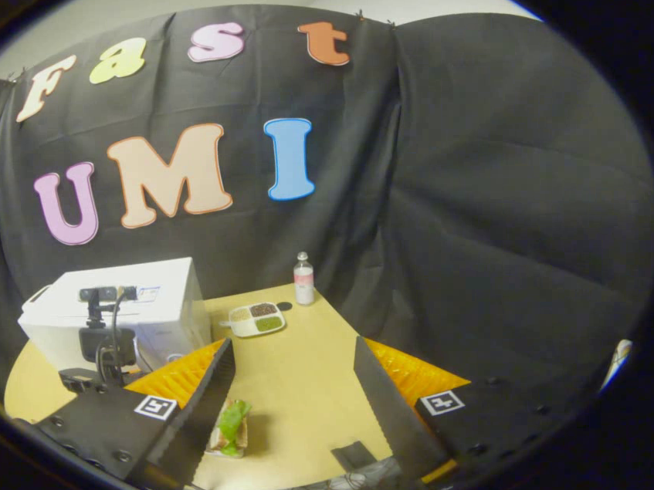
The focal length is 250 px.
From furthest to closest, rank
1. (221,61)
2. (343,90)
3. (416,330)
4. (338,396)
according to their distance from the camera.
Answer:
(416,330) > (343,90) > (221,61) > (338,396)

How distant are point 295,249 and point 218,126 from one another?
0.534 meters

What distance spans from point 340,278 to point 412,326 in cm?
39.4

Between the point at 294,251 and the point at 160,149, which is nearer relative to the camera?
the point at 160,149

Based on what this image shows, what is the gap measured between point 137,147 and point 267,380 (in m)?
0.804

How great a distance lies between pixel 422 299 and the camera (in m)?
0.873

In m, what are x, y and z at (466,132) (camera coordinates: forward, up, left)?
(0.616, 0.392, -0.460)

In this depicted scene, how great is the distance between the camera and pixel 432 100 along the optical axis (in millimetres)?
679

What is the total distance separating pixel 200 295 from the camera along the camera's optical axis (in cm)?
60.7

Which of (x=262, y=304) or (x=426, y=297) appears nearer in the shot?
(x=262, y=304)

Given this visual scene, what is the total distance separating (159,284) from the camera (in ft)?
1.398

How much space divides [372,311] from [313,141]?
828 mm

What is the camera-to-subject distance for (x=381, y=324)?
108.9 cm

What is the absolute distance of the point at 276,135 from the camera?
2.270 feet

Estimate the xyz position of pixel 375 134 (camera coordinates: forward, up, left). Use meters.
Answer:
(0.822, 0.457, -0.193)

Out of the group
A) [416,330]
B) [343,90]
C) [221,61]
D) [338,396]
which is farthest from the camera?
[416,330]

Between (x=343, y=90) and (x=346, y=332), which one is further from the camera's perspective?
(x=343, y=90)

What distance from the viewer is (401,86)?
2.483 ft

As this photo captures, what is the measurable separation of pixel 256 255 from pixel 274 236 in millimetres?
95

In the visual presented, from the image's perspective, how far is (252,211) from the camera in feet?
2.486

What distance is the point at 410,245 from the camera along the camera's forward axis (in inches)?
34.86

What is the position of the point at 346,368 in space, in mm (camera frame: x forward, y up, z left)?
(516, -328, -55)

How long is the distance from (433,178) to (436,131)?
0.190 meters
